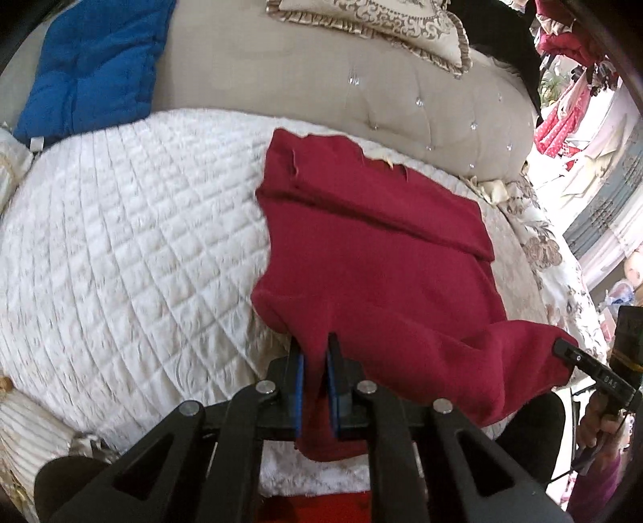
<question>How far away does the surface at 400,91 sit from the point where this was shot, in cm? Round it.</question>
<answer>It's 40 cm away.</answer>
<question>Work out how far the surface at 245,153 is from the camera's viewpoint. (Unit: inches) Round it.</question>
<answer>Roughly 13 in from the viewpoint.</answer>
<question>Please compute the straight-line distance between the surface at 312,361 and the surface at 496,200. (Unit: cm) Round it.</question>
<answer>It's about 74 cm.</answer>
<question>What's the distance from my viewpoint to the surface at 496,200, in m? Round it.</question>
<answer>Somewhere near 0.54 m.</answer>
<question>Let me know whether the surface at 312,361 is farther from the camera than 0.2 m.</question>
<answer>no</answer>
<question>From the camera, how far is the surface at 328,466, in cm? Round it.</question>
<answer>16 cm, roughly.</answer>
